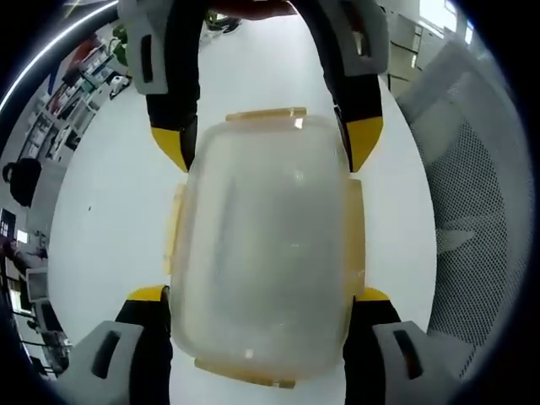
<question>Give me the depth of the spot at (x=191, y=134). Use centimeters. Return JSON.</question>
<answer>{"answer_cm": 10}</answer>
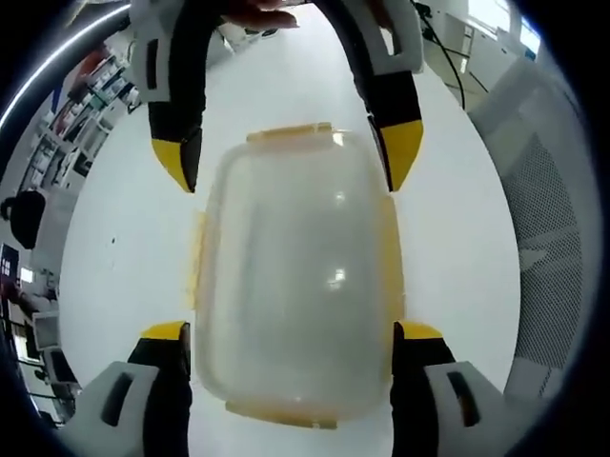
<question>Give me the depth of the spot at (x=227, y=120). Use centimeters. Return JSON.</question>
<answer>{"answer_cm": 26}</answer>
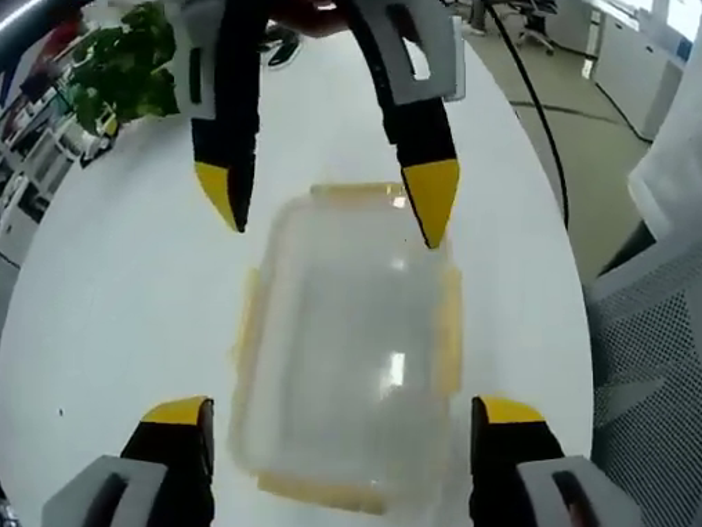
<question>Give me the depth of the spot at (x=480, y=321). Use centimeters. Return JSON.</question>
<answer>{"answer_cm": 20}</answer>
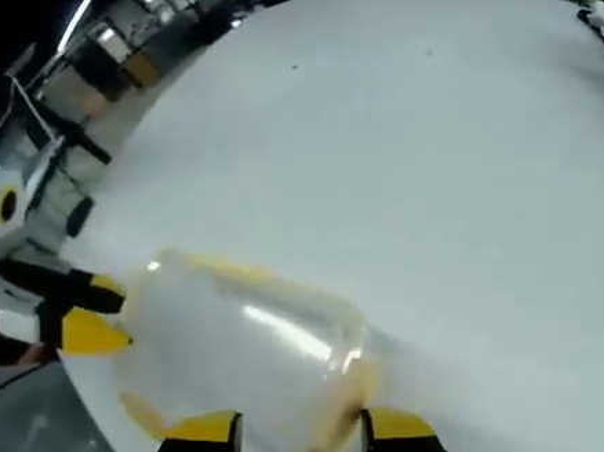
<question>Give me the depth of the spot at (x=399, y=229). Use centimeters. Return JSON.</question>
<answer>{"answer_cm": 21}</answer>
